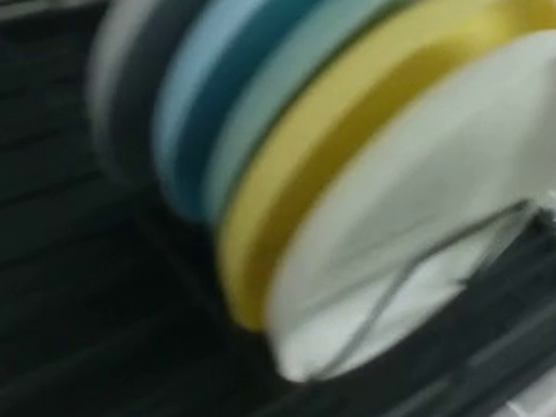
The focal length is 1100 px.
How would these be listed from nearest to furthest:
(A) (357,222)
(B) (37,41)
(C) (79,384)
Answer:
(A) (357,222) → (C) (79,384) → (B) (37,41)

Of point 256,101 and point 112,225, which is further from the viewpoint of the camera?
point 112,225

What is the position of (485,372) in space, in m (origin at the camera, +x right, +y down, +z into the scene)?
(0.092, 0.073, 0.483)

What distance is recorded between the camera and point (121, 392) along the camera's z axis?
444 millimetres

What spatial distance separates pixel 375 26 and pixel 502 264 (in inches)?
8.23

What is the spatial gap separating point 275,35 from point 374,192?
0.08 m

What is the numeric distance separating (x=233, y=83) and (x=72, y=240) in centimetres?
11.7

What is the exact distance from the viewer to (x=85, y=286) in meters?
0.47

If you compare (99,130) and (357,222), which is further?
(99,130)

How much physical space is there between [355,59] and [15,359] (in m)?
0.18

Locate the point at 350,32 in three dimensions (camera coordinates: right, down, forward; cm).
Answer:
(2.5, -6.2, 38.6)

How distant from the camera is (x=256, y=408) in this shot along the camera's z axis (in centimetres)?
45.7

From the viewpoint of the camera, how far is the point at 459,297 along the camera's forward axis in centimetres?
52.7

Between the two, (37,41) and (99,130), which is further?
(37,41)

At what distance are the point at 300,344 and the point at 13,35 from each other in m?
0.23

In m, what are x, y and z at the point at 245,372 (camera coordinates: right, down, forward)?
(-0.013, 0.068, 0.465)

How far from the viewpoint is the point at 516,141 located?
0.42 metres

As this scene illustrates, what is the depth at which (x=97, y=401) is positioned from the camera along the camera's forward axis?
43.9 centimetres

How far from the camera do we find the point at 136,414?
1.443 ft

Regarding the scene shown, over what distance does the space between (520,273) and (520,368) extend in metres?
0.06

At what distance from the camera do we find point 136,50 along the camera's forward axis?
425mm

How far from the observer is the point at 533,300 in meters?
0.55

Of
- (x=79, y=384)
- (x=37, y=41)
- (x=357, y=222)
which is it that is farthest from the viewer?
(x=37, y=41)
